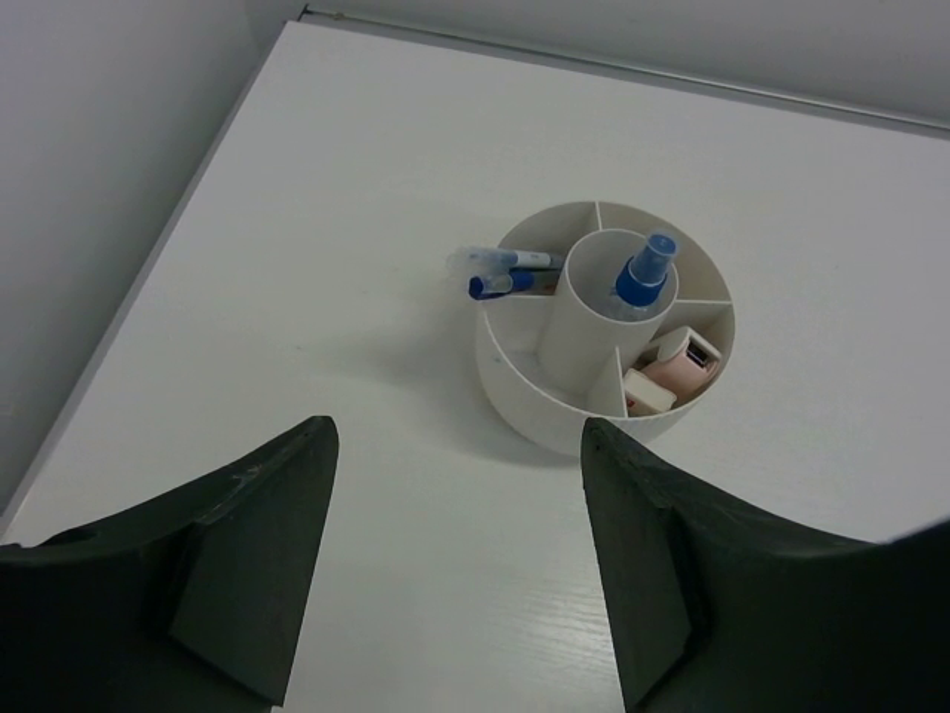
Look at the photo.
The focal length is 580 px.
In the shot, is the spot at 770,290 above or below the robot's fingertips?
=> Above
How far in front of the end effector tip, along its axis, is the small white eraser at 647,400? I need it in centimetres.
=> 10.2 cm
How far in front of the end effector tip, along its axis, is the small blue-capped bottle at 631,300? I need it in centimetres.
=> 13.3 cm
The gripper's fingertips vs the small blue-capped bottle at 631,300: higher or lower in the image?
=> Lower
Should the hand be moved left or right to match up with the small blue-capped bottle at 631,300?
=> Right
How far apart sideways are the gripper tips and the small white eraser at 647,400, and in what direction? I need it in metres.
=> Right by 0.097 m
